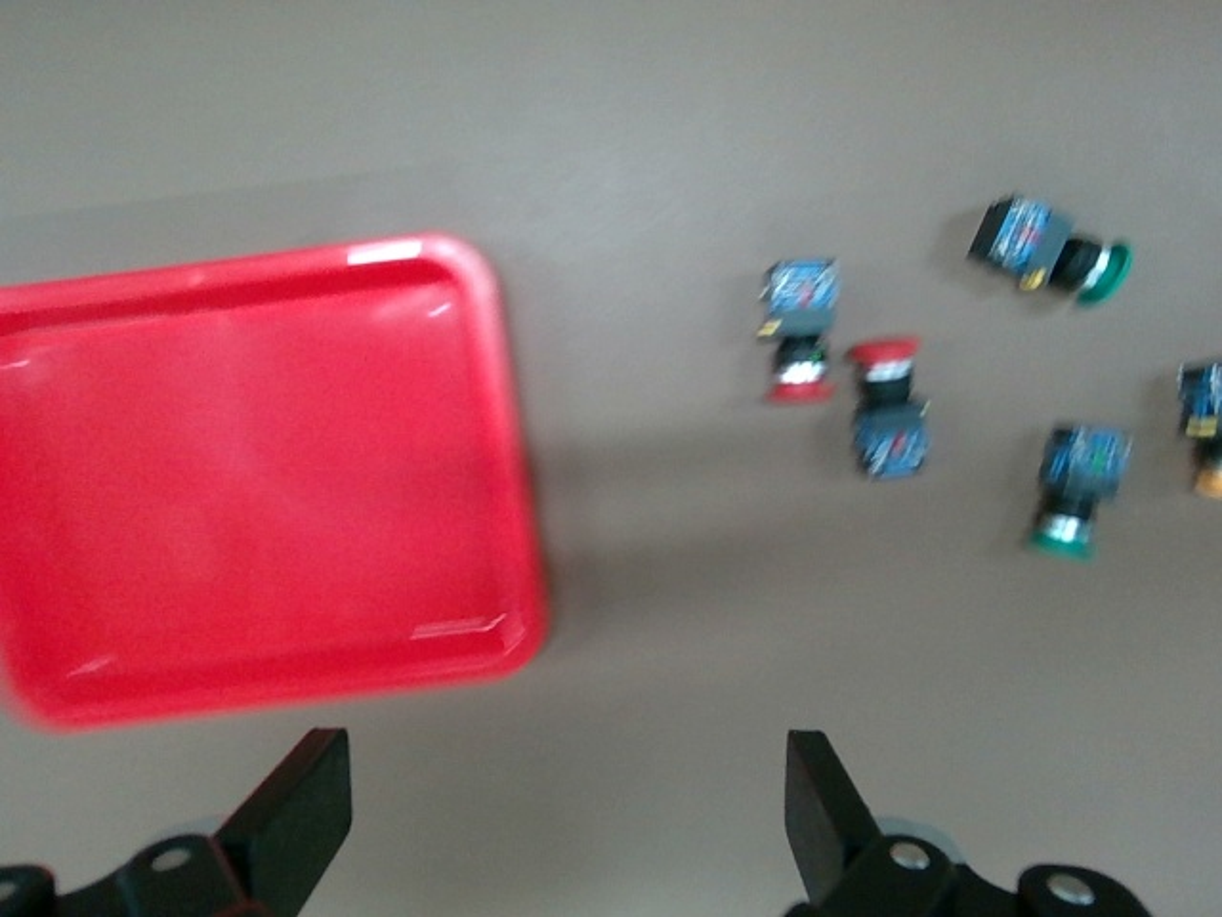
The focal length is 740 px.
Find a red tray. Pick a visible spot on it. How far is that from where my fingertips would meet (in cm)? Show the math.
Where the fingertips would meet: pixel (570, 746), depth ~ 16.4 cm
Red tray: pixel (264, 501), depth ~ 46.5 cm
Forward = object depth - fingertip depth = 46.5 - 16.4 = 30.1 cm
Right of the fingertips ~ -21.2 cm
Down from the fingertips ~ -4.0 cm
Total distance = sqrt(forward**2 + right**2 + down**2) = sqrt(30.1**2 + (-21.2)**2 + (-4.0)**2) = 37.0 cm
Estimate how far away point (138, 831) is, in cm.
52.0
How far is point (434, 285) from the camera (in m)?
0.436
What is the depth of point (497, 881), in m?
0.536
